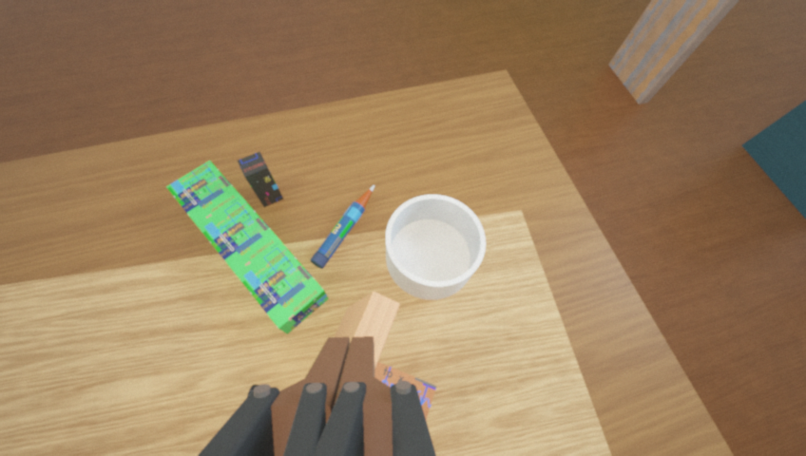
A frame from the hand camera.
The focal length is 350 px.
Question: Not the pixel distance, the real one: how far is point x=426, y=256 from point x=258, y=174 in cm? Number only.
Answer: 19.2

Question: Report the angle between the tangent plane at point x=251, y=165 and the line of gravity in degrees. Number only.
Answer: 90

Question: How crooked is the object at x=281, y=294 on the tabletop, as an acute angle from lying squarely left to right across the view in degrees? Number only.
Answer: 46

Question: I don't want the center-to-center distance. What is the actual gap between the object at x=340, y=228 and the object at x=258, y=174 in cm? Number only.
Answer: 7.3

